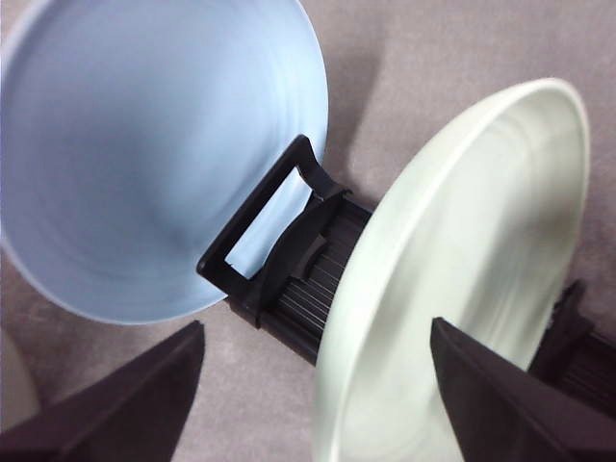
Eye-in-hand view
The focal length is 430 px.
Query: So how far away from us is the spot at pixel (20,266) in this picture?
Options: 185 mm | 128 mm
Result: 185 mm
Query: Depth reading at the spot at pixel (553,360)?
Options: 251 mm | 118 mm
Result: 251 mm
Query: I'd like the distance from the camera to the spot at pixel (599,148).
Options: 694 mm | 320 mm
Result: 320 mm
